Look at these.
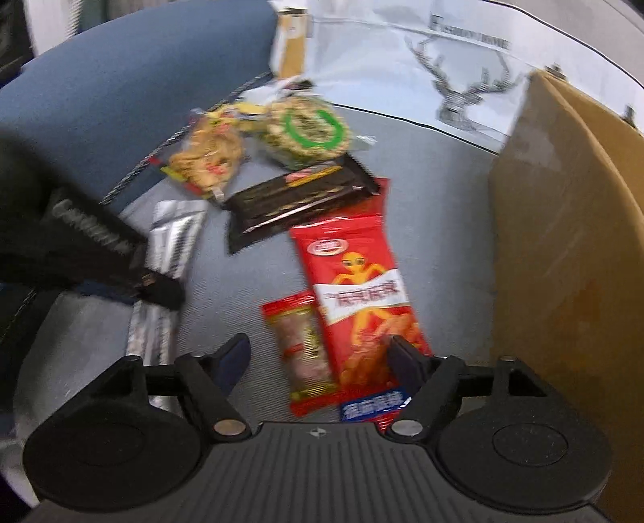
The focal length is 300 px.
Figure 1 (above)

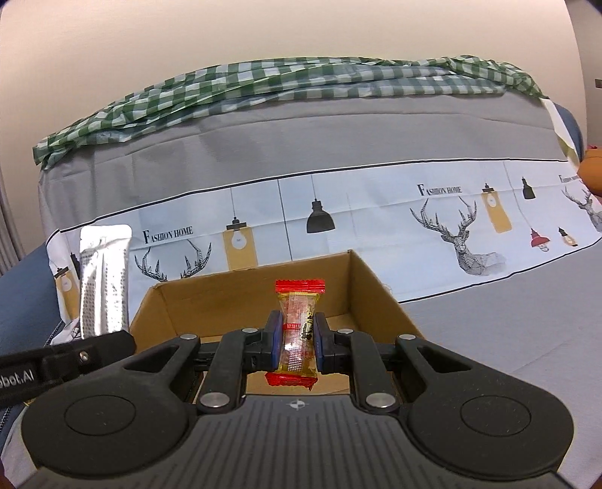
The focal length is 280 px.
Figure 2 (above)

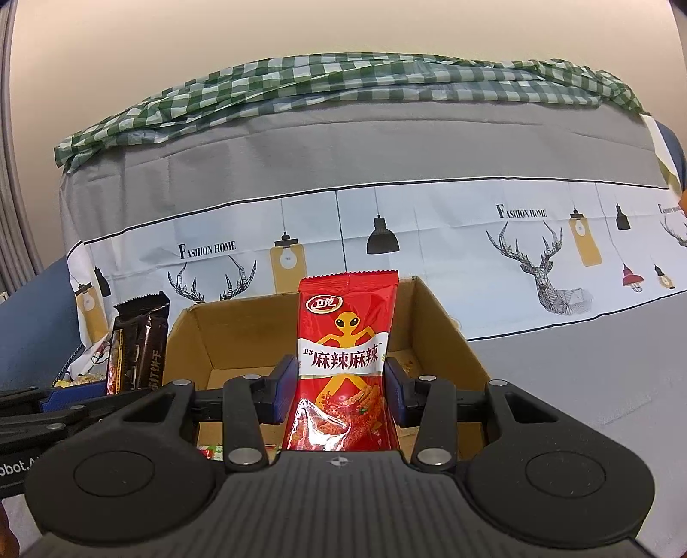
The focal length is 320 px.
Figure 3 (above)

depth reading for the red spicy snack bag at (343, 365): 14.3 centimeters
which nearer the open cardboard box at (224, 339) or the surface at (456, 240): the open cardboard box at (224, 339)
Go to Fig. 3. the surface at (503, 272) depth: 53.6 centimeters
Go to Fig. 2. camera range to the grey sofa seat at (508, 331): 33.8 centimeters
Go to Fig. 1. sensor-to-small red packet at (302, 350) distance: 16.0 centimeters
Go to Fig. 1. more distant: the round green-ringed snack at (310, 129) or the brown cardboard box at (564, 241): the round green-ringed snack
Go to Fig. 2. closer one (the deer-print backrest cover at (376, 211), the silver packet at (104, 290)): the silver packet
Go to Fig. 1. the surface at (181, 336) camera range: 16.6 centimeters
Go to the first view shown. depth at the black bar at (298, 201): 20.9 centimeters
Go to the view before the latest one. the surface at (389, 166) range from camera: 57.7 centimeters
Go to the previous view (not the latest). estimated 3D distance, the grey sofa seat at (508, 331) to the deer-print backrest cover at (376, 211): 35.6 centimeters
